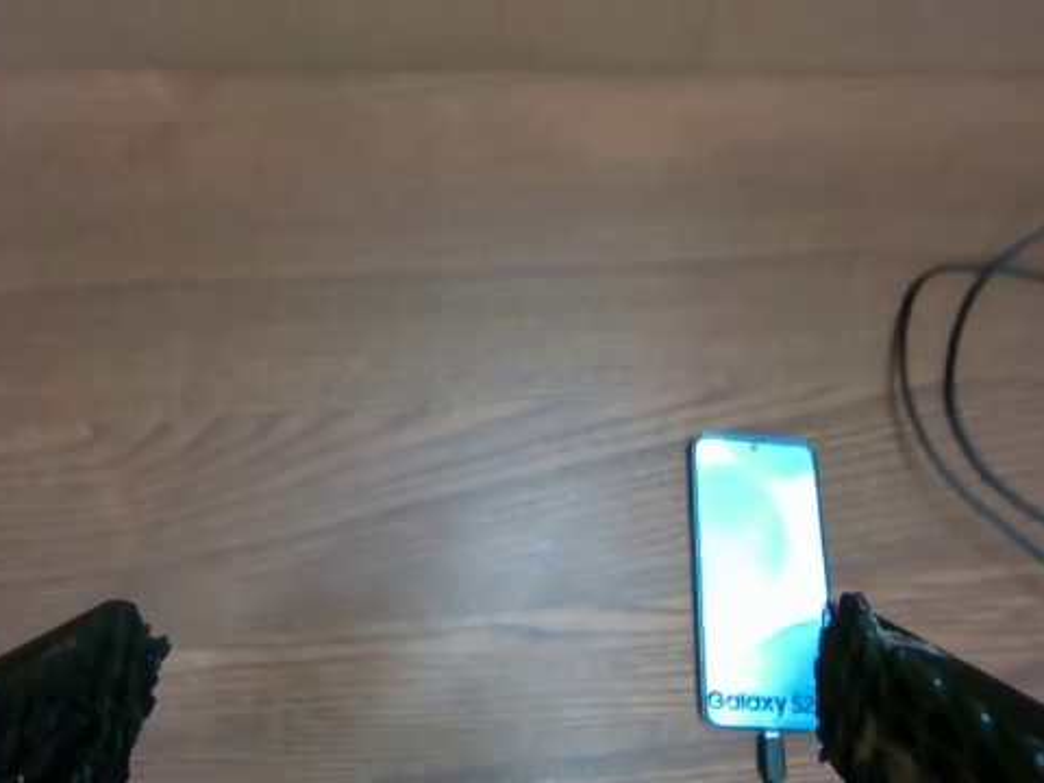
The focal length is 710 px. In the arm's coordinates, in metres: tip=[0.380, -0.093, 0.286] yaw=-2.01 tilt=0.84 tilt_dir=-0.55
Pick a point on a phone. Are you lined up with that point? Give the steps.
Phone: pixel (757, 496)
Spot straight below the gripper: (425, 663)
Offset right in the image ≈ 0.187 m
Offset up in the image ≈ 0.091 m
Image right, in the arm's axes = (cos(yaw), sin(yaw)) = (cos(-2.01), sin(-2.01)) = (-0.425, -0.905)
Image up, in the arm's axes = (-sin(yaw), cos(yaw)) = (0.905, -0.425)
Move = offset right * image right + offset up * image up = 0.187 * (-0.425, -0.905) + 0.091 * (0.905, -0.425) = (0.003, -0.208) m
Goal = tip + move = (0.380, -0.093) + (0.003, -0.208) = (0.383, -0.301) m
Distance to move = sqrt(0.003^2 + (-0.208)^2) = 0.208 m
Lined up (within 0.02 m)? 0.208 >= 0.02, so no
